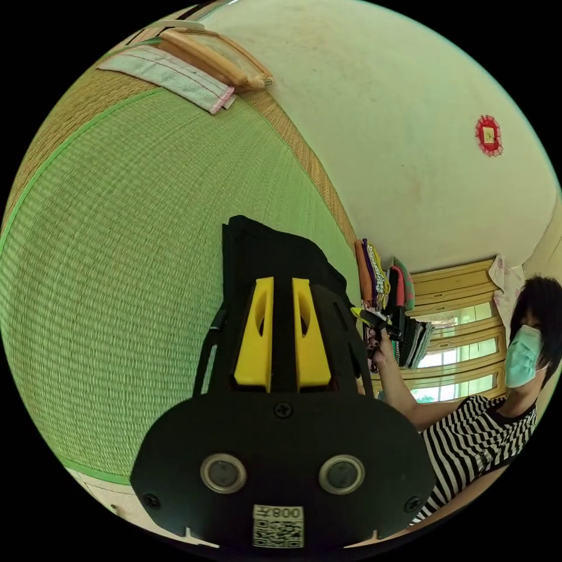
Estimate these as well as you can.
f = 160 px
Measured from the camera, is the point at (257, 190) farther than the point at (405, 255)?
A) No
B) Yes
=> A)
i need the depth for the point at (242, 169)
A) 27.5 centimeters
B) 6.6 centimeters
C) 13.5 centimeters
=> A)
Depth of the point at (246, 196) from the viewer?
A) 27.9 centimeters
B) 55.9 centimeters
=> A)
